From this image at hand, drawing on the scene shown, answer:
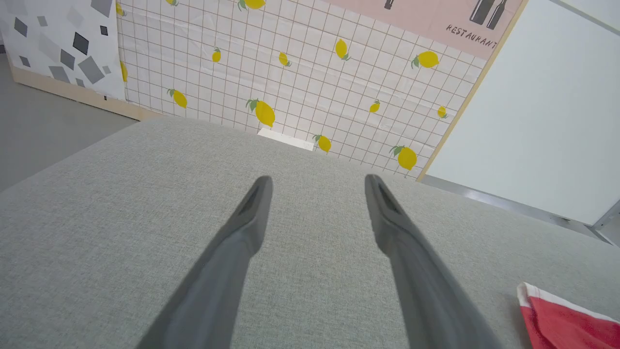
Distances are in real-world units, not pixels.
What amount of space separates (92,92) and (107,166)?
97.7cm

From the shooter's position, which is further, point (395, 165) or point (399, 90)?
point (395, 165)

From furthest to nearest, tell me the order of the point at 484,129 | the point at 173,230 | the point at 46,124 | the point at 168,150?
the point at 484,129 > the point at 46,124 > the point at 168,150 > the point at 173,230

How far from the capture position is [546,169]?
3.559 feet

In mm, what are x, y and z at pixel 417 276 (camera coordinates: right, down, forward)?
(29, 29, 62)

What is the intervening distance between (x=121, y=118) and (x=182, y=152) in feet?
2.98

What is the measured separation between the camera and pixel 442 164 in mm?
1125

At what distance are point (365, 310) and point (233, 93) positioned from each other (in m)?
0.85

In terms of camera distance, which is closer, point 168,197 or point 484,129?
point 168,197

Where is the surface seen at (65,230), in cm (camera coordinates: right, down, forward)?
(-20.6, 5.6, 19.1)

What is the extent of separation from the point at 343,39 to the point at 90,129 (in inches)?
38.55

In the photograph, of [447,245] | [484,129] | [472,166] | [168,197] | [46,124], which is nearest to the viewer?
[168,197]

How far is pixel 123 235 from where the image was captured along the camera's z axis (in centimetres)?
19.9

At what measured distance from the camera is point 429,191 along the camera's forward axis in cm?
41.6

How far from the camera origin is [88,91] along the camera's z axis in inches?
36.80

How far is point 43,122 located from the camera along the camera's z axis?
2.692 ft

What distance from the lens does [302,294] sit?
0.19 meters

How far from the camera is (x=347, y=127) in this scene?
895mm

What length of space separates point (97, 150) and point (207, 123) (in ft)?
0.55

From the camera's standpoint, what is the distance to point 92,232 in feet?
0.64

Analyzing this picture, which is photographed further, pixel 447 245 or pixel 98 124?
pixel 98 124

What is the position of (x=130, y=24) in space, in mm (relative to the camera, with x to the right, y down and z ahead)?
(-611, -483, 787)
